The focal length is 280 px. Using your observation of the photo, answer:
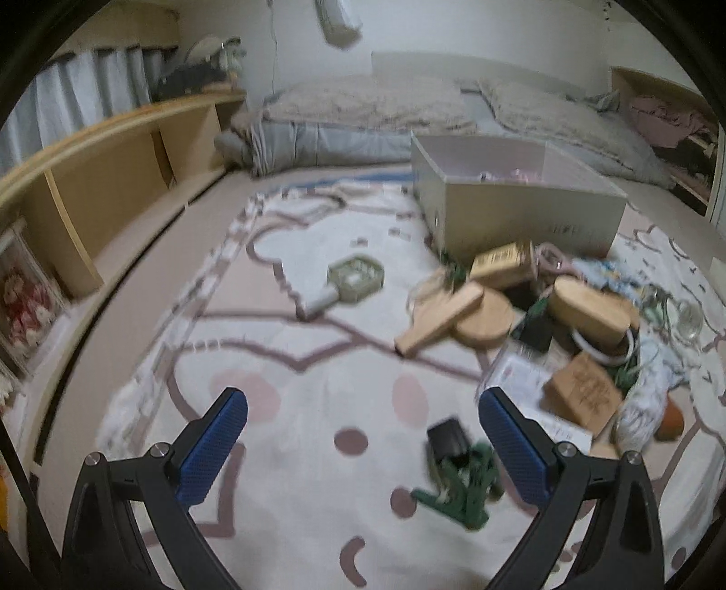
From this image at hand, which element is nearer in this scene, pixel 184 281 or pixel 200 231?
pixel 184 281

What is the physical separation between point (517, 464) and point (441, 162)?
53.7 cm

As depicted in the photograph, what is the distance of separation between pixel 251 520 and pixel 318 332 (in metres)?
0.176

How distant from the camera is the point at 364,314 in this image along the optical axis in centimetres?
28.2

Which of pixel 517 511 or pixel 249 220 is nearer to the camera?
pixel 517 511

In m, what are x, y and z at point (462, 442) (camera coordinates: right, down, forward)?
(0.062, 0.080, 0.149)

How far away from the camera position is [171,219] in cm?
54.1

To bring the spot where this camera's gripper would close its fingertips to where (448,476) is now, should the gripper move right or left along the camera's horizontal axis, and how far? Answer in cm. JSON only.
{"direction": "right", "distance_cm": 5.3}

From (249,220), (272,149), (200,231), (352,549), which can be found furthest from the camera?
(272,149)

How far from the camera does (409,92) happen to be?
73.7 centimetres

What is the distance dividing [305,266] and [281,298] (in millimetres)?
66

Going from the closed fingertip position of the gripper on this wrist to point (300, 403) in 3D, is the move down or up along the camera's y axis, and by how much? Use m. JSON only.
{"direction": "down", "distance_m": 0.036}

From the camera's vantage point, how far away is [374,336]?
0.850 ft

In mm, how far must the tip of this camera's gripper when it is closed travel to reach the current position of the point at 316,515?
95

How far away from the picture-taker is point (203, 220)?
0.521 m

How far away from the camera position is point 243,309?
0.278 metres

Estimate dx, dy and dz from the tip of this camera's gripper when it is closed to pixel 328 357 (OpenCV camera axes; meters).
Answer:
(-0.028, 0.006, 0.109)

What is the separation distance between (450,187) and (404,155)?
55.2cm

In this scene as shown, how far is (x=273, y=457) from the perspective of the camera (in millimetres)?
167

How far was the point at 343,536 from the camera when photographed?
126 mm

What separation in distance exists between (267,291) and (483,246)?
0.880ft

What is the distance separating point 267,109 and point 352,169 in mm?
339

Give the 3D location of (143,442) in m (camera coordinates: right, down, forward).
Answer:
(-0.175, 0.106, 0.155)

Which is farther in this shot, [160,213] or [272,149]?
[272,149]

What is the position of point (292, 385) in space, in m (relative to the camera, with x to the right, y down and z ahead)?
(-0.055, 0.060, 0.215)

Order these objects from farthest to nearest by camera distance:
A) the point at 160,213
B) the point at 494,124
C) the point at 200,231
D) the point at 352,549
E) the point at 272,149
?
the point at 494,124
the point at 272,149
the point at 160,213
the point at 200,231
the point at 352,549

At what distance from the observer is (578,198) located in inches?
9.96
